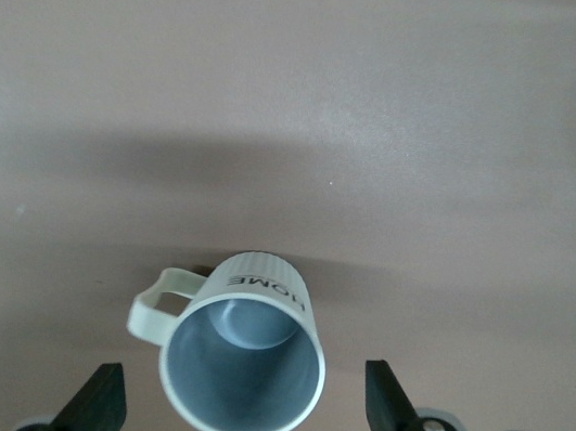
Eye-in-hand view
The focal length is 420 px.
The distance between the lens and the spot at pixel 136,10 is 27.2 cm.
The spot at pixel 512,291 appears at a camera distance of 30.2 cm.
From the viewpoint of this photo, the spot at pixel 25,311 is 30.7 cm away.
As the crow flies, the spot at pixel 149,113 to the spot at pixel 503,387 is 32.4 cm.
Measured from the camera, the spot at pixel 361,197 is 29.2 cm away.
